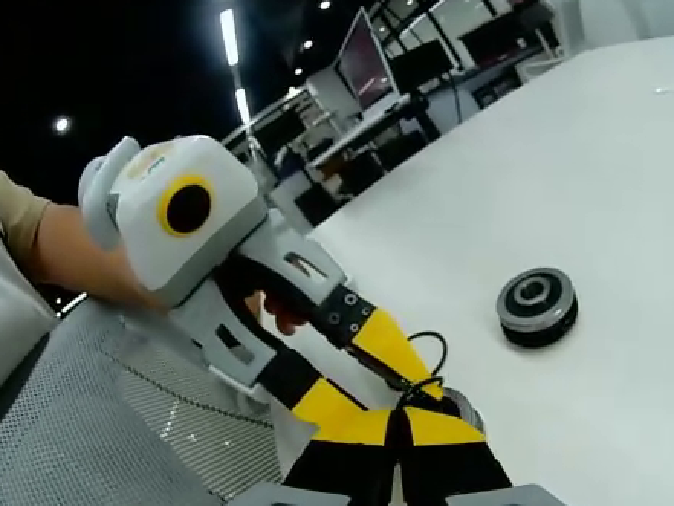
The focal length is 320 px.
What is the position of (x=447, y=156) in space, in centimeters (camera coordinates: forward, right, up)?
(50.9, 18.3, 16.5)

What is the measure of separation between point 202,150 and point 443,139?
1.959 ft

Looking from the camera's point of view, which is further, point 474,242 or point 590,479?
point 474,242

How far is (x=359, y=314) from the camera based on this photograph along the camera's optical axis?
0.470 ft

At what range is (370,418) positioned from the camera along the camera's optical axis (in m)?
0.092

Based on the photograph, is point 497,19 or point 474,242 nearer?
point 474,242

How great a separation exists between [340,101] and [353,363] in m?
4.773

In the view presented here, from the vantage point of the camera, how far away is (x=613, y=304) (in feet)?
0.380

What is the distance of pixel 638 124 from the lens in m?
0.210

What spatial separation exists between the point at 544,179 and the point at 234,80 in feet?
13.235

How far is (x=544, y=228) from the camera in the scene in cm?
20.1

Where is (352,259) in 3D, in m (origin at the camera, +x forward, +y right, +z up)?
(0.384, 0.018, -0.007)

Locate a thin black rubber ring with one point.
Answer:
[425,358]

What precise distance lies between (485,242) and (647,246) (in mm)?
131

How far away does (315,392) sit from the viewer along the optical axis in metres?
0.126

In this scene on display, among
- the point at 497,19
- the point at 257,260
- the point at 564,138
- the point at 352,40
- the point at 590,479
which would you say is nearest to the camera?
the point at 590,479

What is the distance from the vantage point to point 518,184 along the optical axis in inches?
10.92

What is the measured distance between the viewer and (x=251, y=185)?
0.160 metres
